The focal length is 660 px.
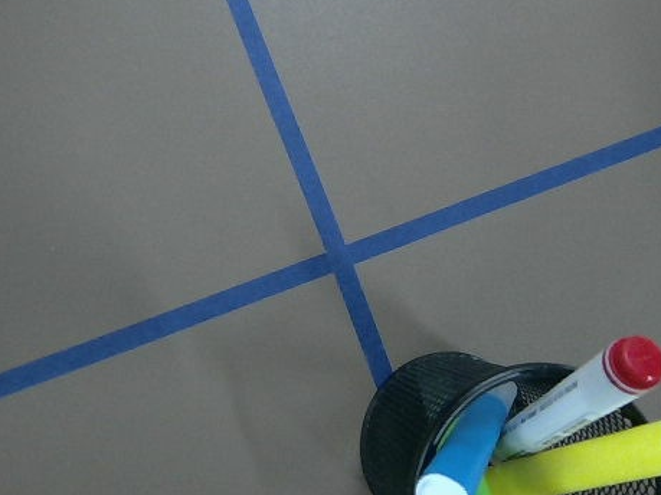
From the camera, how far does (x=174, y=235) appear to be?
0.994 ft

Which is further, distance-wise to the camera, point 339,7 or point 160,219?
point 339,7

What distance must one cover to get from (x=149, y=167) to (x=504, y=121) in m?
0.175

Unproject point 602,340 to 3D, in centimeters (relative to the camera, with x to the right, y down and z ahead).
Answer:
(13.4, 4.5, 33.1)

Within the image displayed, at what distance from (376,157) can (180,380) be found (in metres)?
0.138

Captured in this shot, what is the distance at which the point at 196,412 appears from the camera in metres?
0.299

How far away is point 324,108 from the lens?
0.318m

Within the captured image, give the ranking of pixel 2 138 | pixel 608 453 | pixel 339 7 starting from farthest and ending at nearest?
pixel 339 7 > pixel 2 138 > pixel 608 453

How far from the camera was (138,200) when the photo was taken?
301 mm

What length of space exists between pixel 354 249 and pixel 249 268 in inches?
1.98

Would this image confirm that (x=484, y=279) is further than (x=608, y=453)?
Yes

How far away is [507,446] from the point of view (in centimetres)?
25.5

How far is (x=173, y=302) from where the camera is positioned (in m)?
0.301

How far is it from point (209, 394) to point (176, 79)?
14.6 centimetres

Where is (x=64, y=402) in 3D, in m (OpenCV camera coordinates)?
(-0.116, 0.067, 0.290)

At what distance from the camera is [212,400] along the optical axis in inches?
11.81

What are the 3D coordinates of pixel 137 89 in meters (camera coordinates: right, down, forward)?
(-0.090, -0.073, 0.305)

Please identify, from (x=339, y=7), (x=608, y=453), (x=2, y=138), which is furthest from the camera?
(x=339, y=7)

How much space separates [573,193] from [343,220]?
4.66 inches

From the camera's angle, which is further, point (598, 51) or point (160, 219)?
point (598, 51)

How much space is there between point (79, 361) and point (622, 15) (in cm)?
32.0

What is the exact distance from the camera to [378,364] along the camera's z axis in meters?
0.312

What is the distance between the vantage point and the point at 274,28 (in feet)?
1.040
